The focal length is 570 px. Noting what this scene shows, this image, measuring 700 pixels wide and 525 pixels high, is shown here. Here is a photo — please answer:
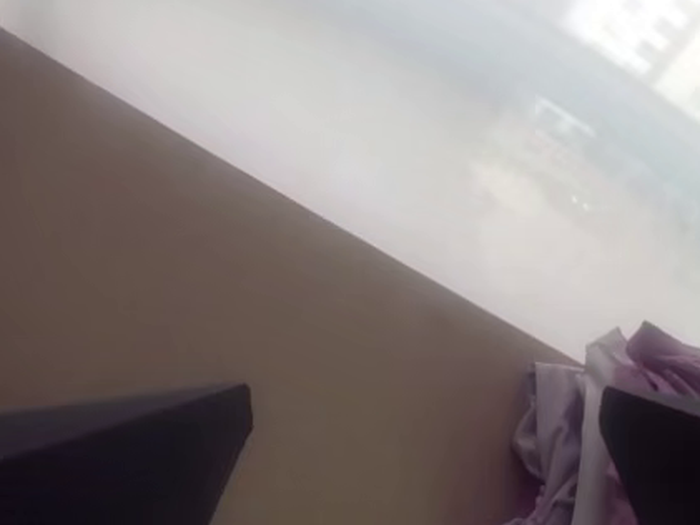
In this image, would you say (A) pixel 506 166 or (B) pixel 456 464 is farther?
(A) pixel 506 166

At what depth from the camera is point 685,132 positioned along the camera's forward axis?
49.1cm

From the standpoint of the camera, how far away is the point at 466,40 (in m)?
0.54

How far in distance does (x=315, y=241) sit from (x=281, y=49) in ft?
0.81

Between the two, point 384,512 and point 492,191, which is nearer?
point 384,512

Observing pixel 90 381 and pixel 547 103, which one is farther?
pixel 547 103

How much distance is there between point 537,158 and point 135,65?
1.762 feet

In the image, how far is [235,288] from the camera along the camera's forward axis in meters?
0.52

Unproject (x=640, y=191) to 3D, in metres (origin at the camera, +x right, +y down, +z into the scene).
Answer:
(0.313, -0.077, 0.559)

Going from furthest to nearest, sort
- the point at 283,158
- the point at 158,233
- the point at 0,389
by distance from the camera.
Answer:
the point at 283,158
the point at 158,233
the point at 0,389

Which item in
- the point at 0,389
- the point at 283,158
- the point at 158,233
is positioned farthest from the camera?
the point at 283,158

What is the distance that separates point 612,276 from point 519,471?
292 millimetres

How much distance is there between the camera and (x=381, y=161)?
667 millimetres

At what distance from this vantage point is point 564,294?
63.8cm

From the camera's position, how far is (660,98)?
0.48m

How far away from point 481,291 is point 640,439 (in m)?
0.53

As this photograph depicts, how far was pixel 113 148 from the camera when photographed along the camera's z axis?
55.9 cm

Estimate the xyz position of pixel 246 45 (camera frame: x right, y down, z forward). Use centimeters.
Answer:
(-13.2, -26.3, 65.7)

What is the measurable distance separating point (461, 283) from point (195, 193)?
290mm

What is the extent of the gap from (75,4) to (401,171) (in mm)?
547

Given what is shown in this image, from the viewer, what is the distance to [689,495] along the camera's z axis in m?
0.07

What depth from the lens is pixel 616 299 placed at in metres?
0.66

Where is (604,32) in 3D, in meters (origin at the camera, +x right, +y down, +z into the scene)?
(0.233, -0.219, 0.467)
